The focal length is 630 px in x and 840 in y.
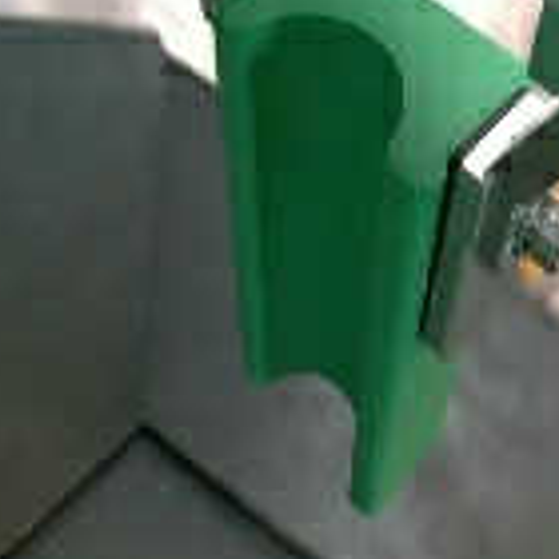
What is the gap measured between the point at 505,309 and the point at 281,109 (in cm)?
34.3

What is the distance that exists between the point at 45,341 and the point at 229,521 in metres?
0.14

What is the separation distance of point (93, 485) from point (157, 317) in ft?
0.34

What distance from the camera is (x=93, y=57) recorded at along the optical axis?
1.458 ft

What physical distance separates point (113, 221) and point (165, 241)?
48 millimetres

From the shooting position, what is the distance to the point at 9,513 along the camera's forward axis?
324 mm

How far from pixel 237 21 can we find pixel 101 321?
29.6cm

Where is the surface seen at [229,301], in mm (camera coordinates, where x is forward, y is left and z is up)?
(453, 35, -12)

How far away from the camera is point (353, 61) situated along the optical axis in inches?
5.46

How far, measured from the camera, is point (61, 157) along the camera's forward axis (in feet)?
1.31

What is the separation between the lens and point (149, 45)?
19.92 inches

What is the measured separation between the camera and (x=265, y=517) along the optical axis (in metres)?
0.40

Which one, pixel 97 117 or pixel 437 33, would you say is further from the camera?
pixel 97 117

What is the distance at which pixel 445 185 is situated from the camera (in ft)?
0.39

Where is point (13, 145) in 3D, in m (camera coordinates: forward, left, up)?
(0.369, 0.152, 0.057)

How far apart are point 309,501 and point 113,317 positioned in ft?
0.52

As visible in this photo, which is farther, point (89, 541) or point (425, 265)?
point (89, 541)

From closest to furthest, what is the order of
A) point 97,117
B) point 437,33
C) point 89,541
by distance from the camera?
point 437,33 < point 89,541 < point 97,117

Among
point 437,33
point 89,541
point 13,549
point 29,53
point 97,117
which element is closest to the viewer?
point 437,33

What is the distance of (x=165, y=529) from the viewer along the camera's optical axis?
1.246 feet

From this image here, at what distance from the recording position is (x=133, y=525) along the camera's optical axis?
0.37 metres

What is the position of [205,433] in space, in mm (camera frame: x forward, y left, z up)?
(422, 50, -78)

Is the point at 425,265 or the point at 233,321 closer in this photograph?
the point at 425,265
